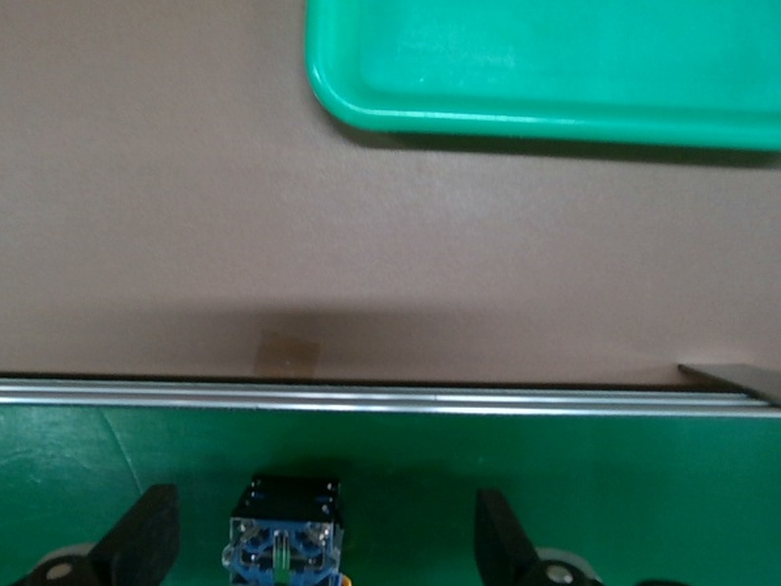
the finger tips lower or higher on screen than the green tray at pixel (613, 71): lower
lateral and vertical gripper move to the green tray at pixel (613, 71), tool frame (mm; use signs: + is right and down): [123, -162]
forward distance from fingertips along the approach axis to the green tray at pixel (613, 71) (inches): 3.1
